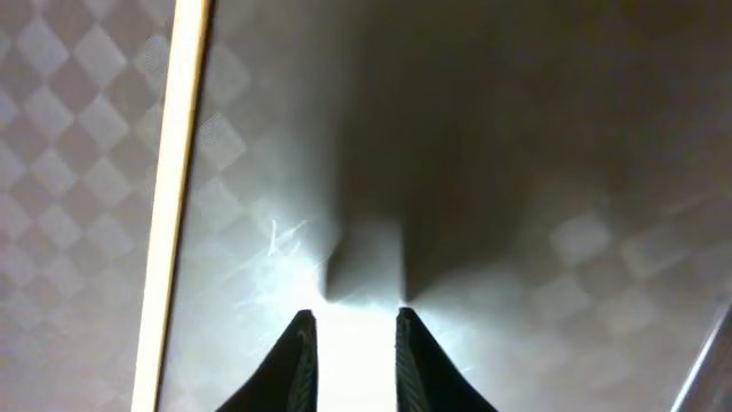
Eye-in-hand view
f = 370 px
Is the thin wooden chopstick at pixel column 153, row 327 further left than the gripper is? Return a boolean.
true
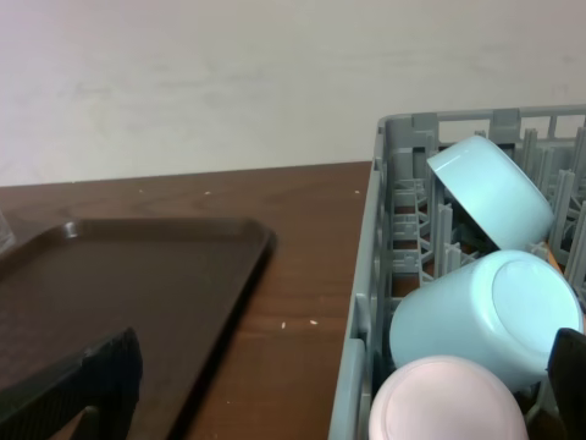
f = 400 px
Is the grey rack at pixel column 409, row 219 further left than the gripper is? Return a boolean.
false
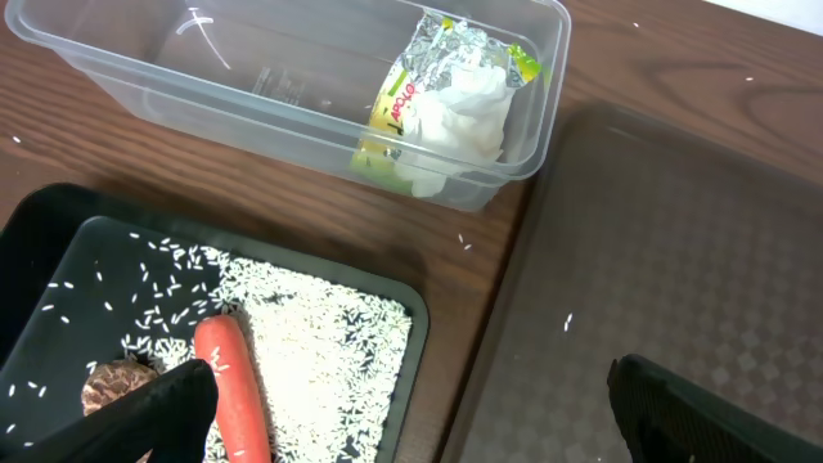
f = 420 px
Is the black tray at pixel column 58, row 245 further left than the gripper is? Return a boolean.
true
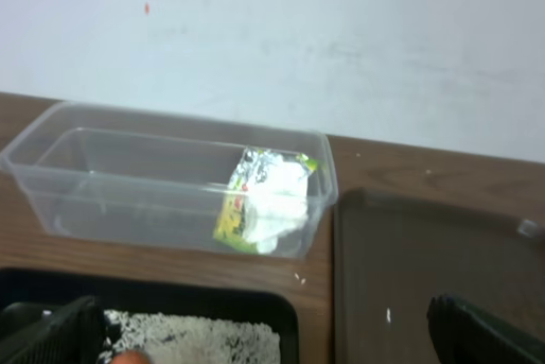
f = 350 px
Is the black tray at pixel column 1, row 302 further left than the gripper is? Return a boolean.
true
